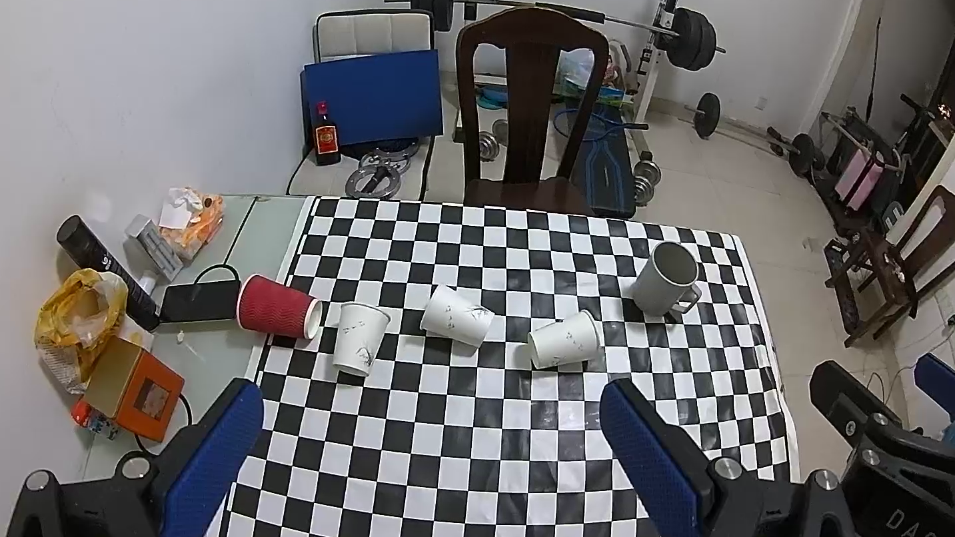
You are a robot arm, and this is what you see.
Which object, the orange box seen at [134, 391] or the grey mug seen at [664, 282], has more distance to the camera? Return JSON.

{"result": "grey mug"}

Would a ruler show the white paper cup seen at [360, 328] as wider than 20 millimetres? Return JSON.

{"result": true}

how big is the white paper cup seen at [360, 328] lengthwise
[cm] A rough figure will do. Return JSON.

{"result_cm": 10}

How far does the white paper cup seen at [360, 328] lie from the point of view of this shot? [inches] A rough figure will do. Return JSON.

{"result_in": 21}

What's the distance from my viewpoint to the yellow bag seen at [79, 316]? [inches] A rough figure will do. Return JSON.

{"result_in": 16}

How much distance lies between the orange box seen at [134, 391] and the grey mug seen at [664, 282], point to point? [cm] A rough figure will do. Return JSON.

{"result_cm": 78}

